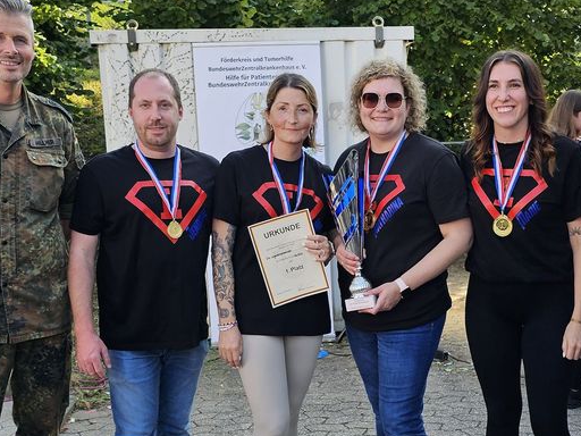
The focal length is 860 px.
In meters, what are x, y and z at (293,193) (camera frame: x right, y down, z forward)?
(0.01, -0.10, 3.45)

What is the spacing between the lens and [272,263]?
3367mm

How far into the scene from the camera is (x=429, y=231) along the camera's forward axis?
3.34m

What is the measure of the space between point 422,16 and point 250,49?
539 cm

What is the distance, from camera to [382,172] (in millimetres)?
3388

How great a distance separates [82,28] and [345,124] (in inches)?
192

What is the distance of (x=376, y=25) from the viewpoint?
6713 millimetres

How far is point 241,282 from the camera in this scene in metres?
3.43

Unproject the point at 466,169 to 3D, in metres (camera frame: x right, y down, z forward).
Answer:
(0.72, -0.20, 3.44)

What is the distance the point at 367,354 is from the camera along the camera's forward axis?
351cm

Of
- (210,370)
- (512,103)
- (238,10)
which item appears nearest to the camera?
(512,103)

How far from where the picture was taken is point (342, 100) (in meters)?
6.83

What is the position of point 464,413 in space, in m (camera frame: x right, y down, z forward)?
(1.10, 1.23, 5.31)

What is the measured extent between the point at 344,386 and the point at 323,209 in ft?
9.23

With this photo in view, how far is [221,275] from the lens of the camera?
3.41 metres

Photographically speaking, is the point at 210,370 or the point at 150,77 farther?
the point at 210,370

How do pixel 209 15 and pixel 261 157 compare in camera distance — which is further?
pixel 209 15

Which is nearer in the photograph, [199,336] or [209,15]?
[199,336]

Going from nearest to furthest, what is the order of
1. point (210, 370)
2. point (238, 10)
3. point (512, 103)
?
point (512, 103) → point (210, 370) → point (238, 10)

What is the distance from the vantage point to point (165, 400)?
11.7 feet

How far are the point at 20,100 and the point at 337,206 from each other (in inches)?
51.5

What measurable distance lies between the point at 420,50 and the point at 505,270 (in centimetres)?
878

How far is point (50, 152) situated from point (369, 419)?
110 inches
